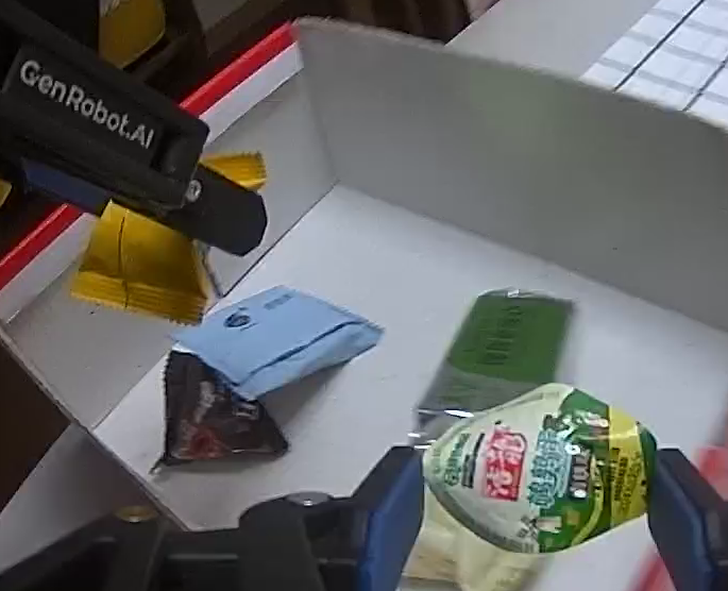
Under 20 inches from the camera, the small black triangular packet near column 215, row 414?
yep
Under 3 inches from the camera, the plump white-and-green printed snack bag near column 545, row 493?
nope
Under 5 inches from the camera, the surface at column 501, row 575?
nope
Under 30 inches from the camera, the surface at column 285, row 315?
yep
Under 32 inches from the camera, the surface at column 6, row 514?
yep
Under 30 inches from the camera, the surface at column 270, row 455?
yep
